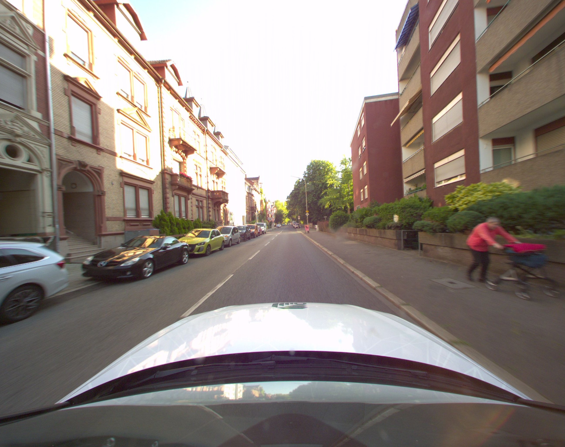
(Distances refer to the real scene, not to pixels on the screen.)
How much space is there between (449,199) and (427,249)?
73.1 inches

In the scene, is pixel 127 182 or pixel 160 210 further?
pixel 160 210

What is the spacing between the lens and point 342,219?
2260 cm

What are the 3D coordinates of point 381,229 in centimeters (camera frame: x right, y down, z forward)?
(505, 38, 1125)

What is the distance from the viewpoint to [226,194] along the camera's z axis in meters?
29.4

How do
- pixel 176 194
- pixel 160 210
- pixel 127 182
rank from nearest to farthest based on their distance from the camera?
1. pixel 127 182
2. pixel 160 210
3. pixel 176 194

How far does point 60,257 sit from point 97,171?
8.88 meters

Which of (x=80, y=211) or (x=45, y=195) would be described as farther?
(x=80, y=211)

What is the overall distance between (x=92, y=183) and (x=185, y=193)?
903 centimetres

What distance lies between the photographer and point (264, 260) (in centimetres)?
903

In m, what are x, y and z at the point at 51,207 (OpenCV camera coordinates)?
(-10.01, -0.60, 9.00)

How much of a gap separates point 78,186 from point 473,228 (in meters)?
16.7

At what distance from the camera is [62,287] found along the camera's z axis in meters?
4.67

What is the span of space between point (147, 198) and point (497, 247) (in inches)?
721

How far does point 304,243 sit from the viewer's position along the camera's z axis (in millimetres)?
16698

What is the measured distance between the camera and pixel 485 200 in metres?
5.78

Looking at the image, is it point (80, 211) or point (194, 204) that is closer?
point (80, 211)

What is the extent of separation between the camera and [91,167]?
11.0 m

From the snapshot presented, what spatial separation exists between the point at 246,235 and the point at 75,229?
12.6 metres

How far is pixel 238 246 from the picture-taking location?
15720 millimetres

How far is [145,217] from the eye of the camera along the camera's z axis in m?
15.1

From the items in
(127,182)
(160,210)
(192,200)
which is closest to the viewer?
(127,182)

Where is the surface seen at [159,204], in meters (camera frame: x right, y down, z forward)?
(-9.93, -1.36, 16.59)
